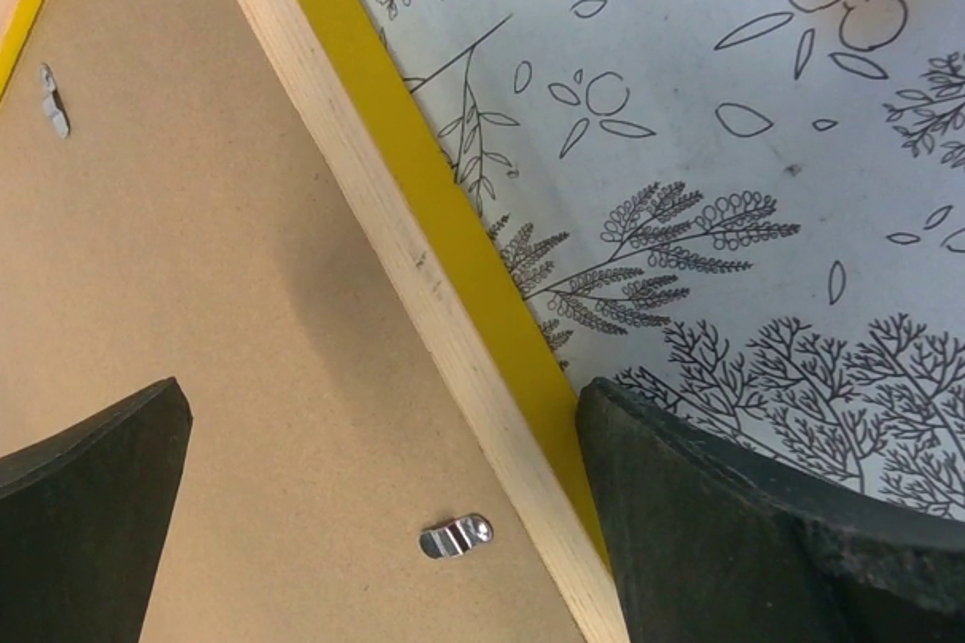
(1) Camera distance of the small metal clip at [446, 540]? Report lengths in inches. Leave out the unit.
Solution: 7
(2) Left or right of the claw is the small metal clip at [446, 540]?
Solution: right
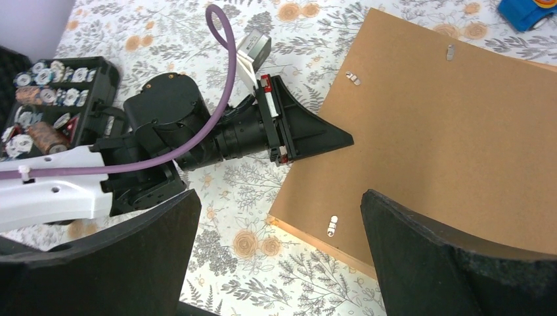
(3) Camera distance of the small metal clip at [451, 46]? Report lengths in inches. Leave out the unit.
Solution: 15
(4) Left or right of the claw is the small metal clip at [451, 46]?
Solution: right
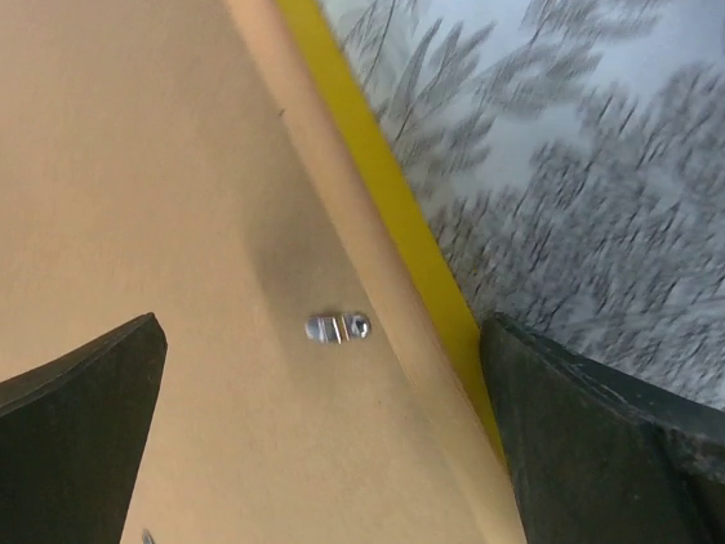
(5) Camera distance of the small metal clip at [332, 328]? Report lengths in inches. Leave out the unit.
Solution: 7
